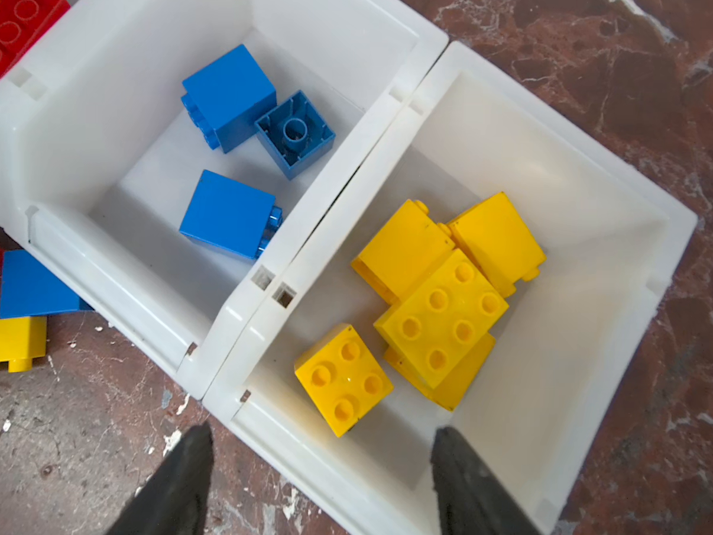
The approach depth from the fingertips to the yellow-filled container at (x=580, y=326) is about 7 cm.
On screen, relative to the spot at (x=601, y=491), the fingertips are higher.
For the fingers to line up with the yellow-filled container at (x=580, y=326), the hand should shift 11 cm right.
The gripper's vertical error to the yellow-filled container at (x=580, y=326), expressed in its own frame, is 3 cm down.
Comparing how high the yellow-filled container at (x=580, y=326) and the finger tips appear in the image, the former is higher.
